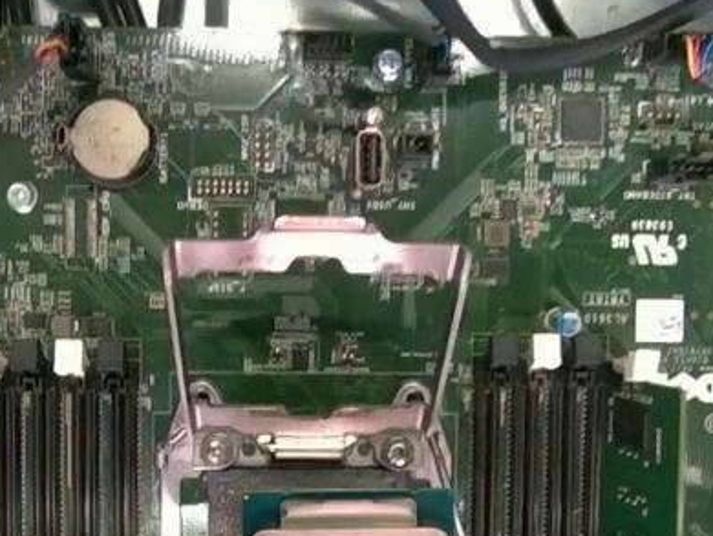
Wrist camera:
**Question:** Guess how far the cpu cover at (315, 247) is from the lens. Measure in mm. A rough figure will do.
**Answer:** approximately 191 millimetres

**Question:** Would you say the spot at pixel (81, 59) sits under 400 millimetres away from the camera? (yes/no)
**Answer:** yes

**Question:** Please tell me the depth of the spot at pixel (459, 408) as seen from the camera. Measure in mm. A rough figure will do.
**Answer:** approximately 193 millimetres

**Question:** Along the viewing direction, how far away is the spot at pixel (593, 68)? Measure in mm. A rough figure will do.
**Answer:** approximately 200 millimetres

